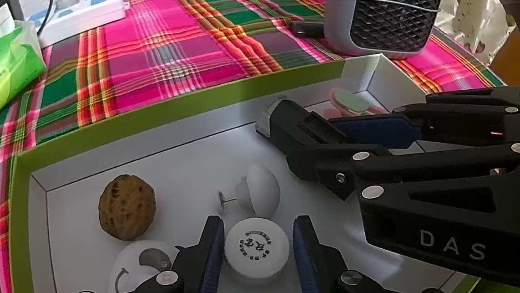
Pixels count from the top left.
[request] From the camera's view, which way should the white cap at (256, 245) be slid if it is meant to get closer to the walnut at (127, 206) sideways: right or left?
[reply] left
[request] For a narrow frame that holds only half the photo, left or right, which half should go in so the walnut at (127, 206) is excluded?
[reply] right
